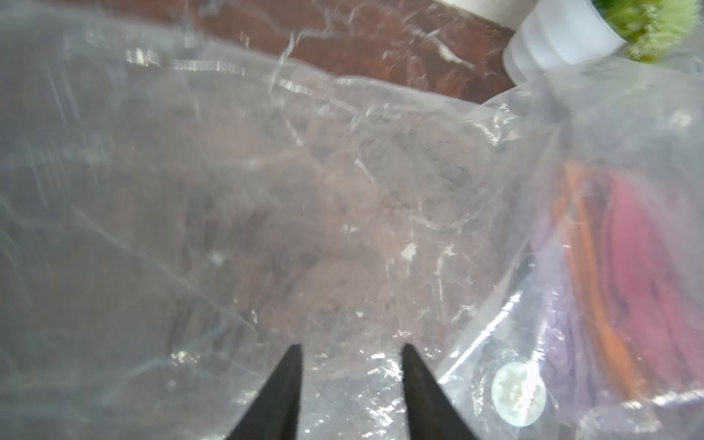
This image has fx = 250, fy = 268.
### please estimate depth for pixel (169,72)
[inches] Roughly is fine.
Roughly 8 in from the viewpoint.

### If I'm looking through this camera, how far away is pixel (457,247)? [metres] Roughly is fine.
Approximately 0.28 m.

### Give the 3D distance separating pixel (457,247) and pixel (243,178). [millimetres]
Straight line: 230 mm.

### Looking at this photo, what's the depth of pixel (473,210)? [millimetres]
It's roughly 300 mm from the lens.

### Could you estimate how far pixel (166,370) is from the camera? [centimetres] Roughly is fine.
Roughly 16 cm.

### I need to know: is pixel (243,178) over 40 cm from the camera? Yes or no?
No

